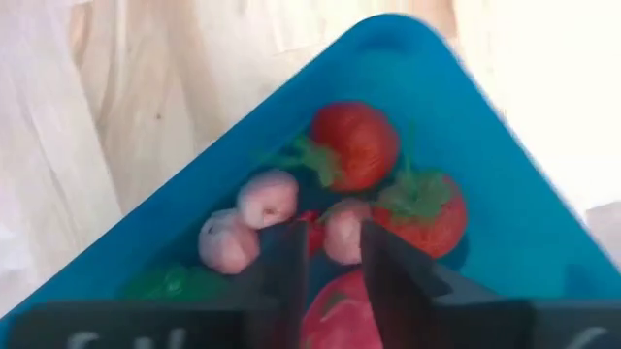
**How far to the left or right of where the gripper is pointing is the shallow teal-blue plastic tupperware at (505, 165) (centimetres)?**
Right: 9.1 centimetres

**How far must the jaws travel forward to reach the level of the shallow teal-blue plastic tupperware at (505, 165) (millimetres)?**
56 millimetres

